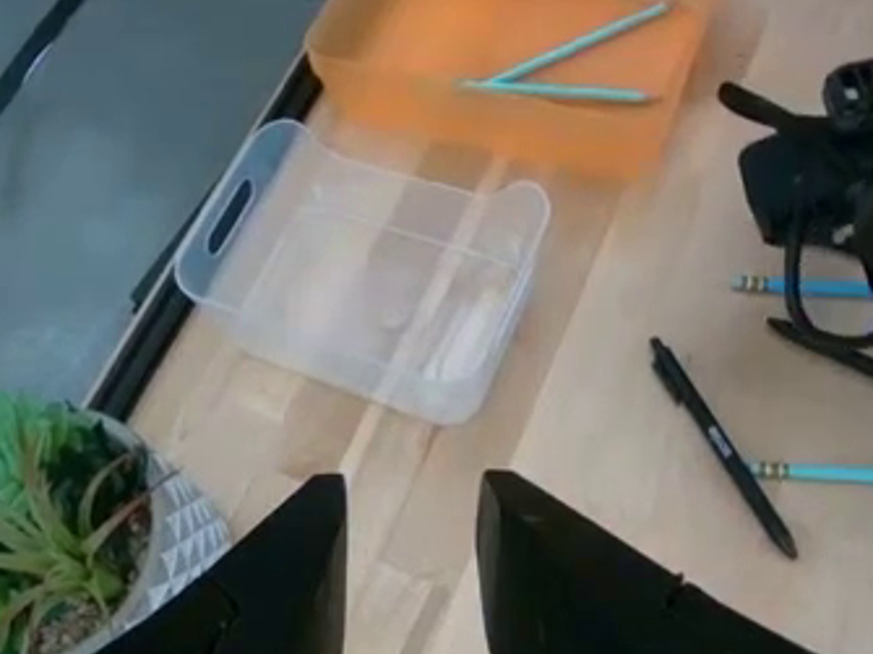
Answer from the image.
Operator: Horizontal alignment with the black pen at (x=665, y=360) requires moving which way, left or right?
a. right
b. left
Robot: a
Operator: Along the approach vector, what's the offset from the TCP to the black pen at (x=665, y=360)?
a. 1.4 inches
b. 6.8 inches
c. 3.1 inches
d. 14.8 inches
Robot: d
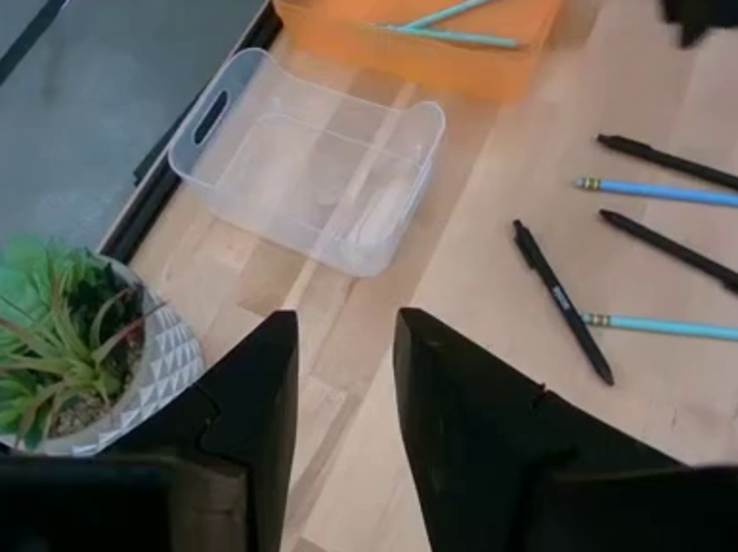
Operator: Horizontal alignment with the black pen at (x=522, y=237) requires moving which way, left or right?
a. left
b. right
Robot: b
Operator: Along the approach vector, what's the offset from the TCP to the black pen at (x=522, y=237)?
a. 1.7 inches
b. 3.6 inches
c. 14.8 inches
d. 7.3 inches
Robot: c
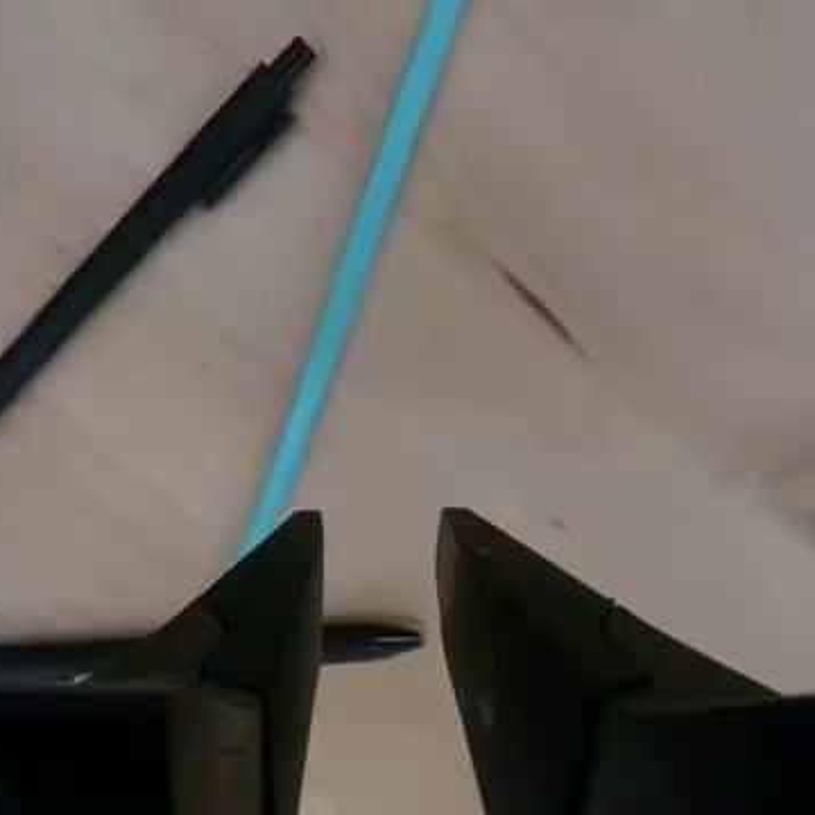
Operator: Horizontal alignment with the black pen at (x=252, y=121) requires moving which way, left or right?
a. right
b. left
Robot: b
Operator: Along the approach vector, what's the offset from the TCP to the black pen at (x=252, y=121)?
a. 3.3 inches
b. 1.9 inches
Robot: a
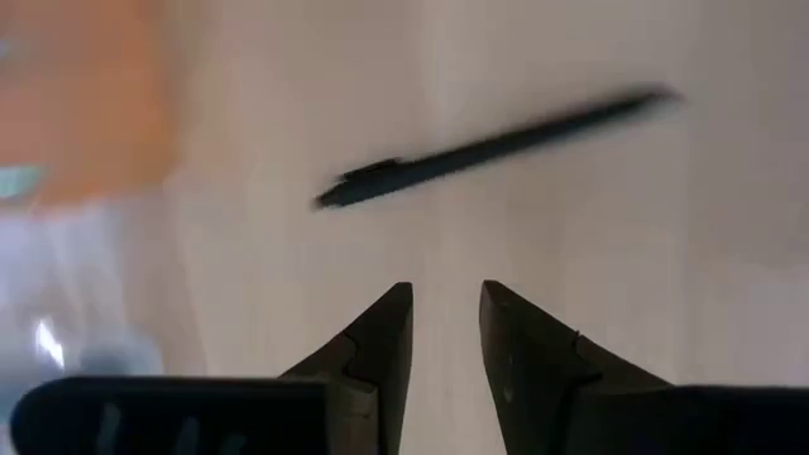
Operator: Horizontal alignment with the black pen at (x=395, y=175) requires moving which way, left or right?
a. right
b. left
Robot: b
Operator: Along the approach vector, what's the offset from the TCP to the black pen?
a. 0.7 inches
b. 6.4 inches
c. 3.1 inches
d. 1.5 inches
Robot: c
